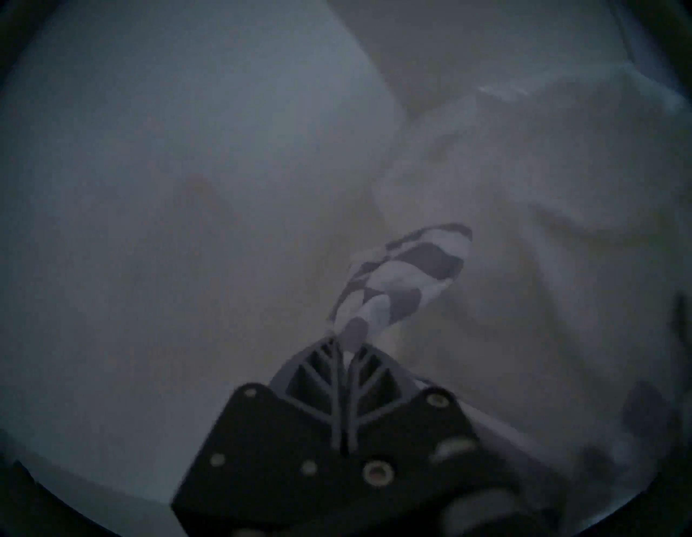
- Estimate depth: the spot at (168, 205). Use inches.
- About 12.9 in.
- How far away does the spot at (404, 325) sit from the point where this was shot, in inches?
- About 12.4 in.
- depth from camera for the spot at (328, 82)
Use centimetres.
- About 47.6 cm.
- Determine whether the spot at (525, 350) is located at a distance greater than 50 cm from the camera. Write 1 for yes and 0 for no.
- 0
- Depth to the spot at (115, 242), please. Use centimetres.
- About 29.1 cm.
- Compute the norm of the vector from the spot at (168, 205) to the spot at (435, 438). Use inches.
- About 15.5 in.
